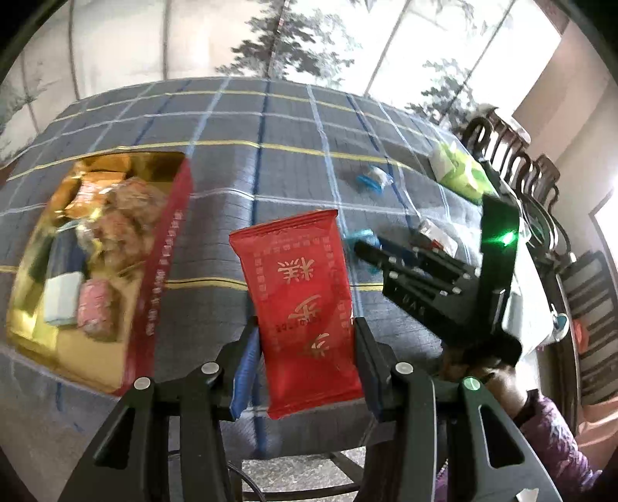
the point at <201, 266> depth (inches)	8.2
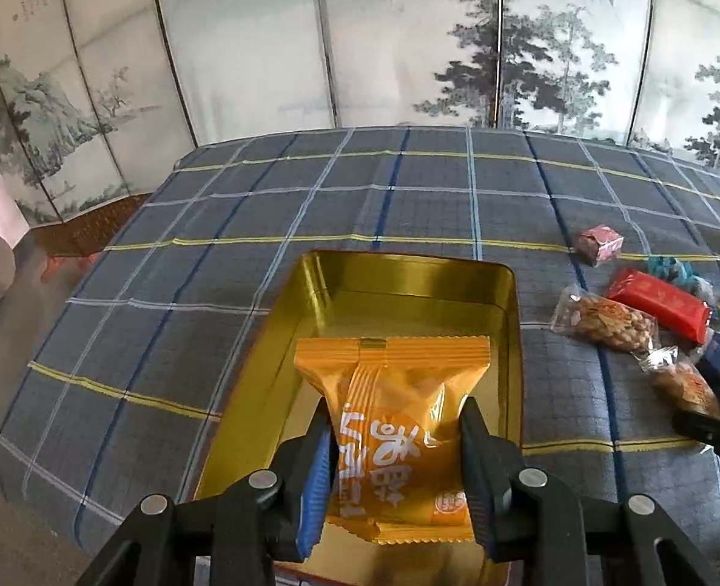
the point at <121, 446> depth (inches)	10.0
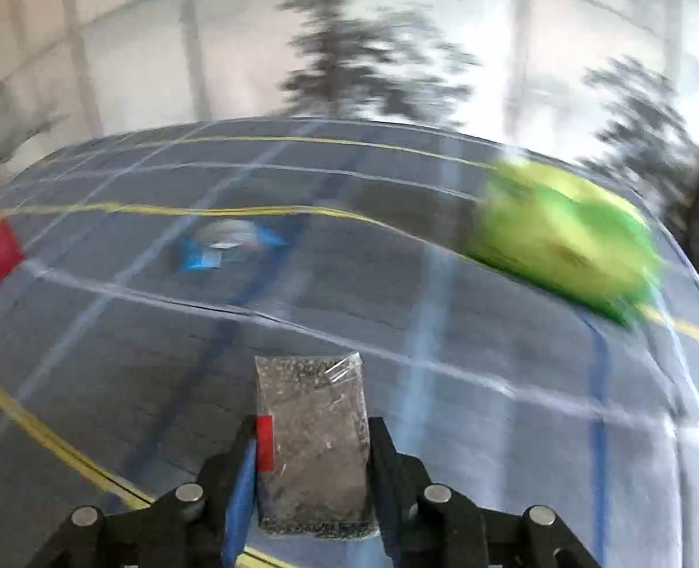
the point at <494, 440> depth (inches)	5.5
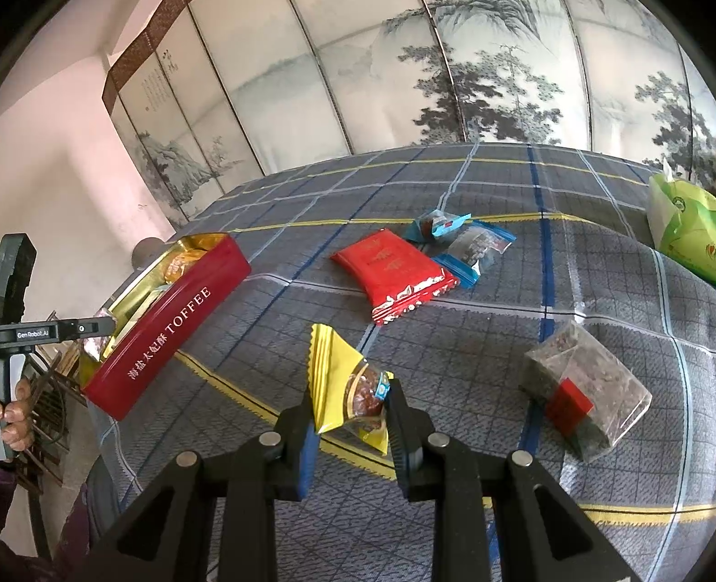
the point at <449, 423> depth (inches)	4.6
